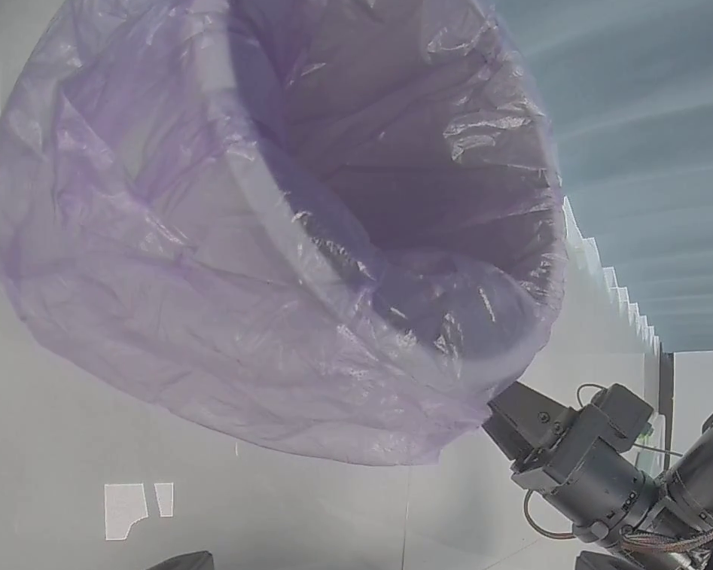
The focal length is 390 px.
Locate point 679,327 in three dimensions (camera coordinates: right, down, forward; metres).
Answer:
(1.445, 0.126, 1.411)

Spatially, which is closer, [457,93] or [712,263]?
[457,93]

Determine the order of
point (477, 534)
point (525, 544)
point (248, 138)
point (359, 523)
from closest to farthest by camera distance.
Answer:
point (248, 138) < point (359, 523) < point (477, 534) < point (525, 544)

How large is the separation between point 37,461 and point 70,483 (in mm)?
29

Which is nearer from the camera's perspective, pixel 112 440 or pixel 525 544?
pixel 112 440

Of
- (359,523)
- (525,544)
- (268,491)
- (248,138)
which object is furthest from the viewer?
(525,544)

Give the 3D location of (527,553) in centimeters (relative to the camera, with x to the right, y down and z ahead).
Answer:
(33.9, 51.9, 60.4)

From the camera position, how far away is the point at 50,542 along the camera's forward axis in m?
0.198

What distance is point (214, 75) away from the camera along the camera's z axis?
8.9cm

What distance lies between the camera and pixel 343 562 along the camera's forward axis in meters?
0.353

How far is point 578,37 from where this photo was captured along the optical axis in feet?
1.619

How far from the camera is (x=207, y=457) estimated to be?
0.968 feet

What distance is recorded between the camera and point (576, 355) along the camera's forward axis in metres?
0.851

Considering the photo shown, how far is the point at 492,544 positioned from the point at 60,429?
635mm

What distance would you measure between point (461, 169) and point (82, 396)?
0.306 metres

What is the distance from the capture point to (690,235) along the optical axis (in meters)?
0.794

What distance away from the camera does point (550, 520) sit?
0.679 meters

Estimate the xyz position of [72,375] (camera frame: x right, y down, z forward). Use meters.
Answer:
(-0.209, 0.056, 0.245)

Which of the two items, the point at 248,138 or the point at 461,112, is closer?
the point at 248,138

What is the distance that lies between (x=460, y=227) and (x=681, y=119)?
62.6 centimetres

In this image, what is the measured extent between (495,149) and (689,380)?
2.311m

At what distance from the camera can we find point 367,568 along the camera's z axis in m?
0.370

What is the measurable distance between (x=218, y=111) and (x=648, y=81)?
63.1cm
